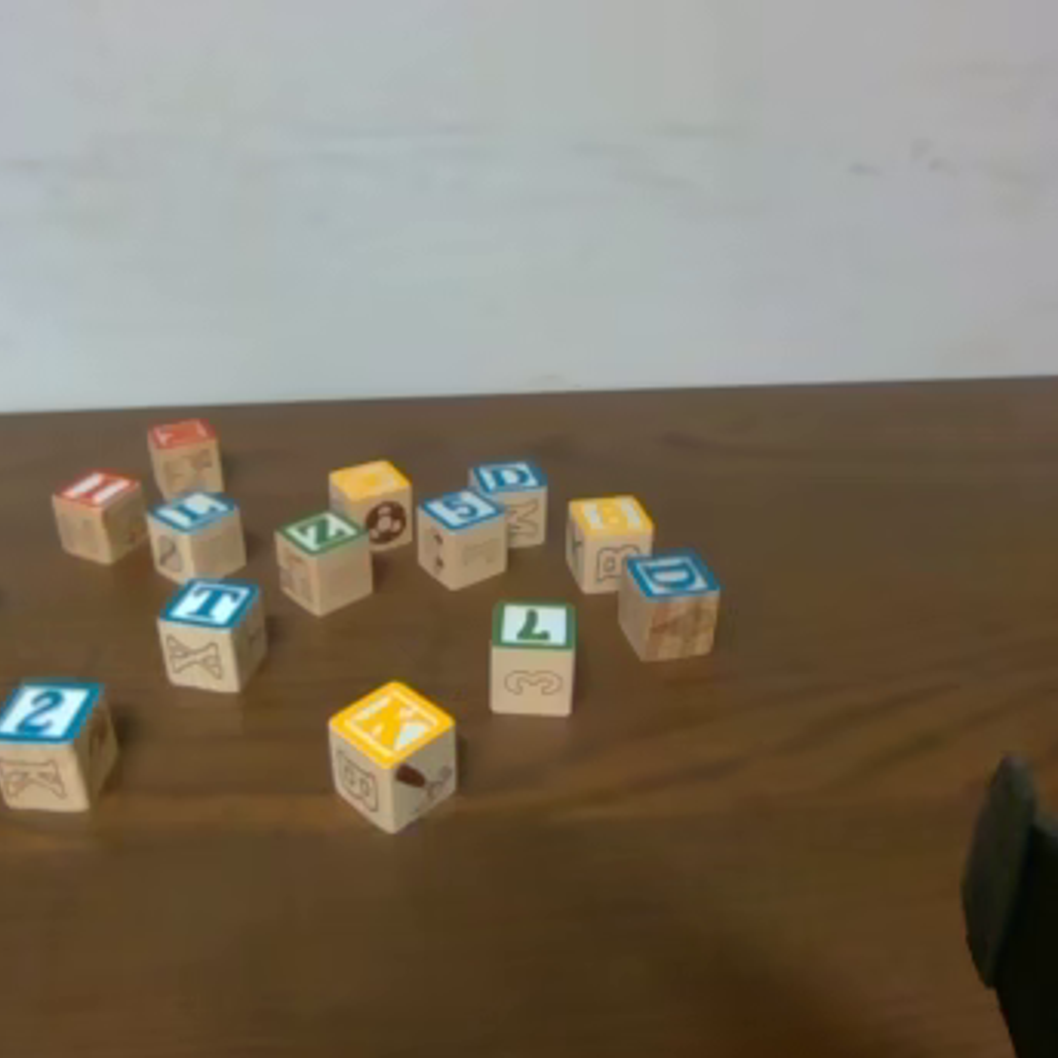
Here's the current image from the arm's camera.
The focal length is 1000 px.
1. Going by the photo, to move the block located at (x=389, y=733) to where the plain yellow-faced cube located at (x=607, y=533) is, would you go right or left?
right
2. With respect to the picture, does the plain yellow-faced cube located at (x=607, y=533) head down or up to reach the block located at (x=389, y=733)?
down
3. Does the plain yellow-faced cube located at (x=607, y=533) come in narrower than 1.6 centimetres?
nope
4. Looking at this image, is the block located at (x=389, y=733) narrow enough for a gripper whose fingers open to 8 centimetres?
yep
